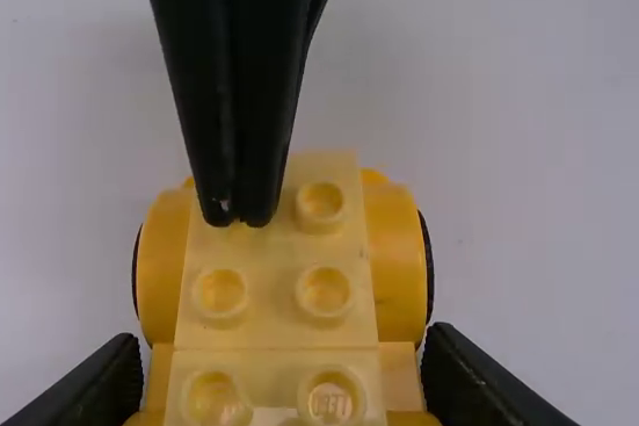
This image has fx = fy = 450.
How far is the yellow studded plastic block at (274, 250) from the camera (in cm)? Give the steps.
True size ≈ 3.1 cm
Edges: (186, 250), (368, 250)
Size in the image = 368 - 186 = 182 px
Distance = focal length * true size / size in the image = 450 * 3.1 / 182 = 7.7 cm
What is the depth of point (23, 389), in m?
0.10
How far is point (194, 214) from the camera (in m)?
0.08
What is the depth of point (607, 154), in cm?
13.3
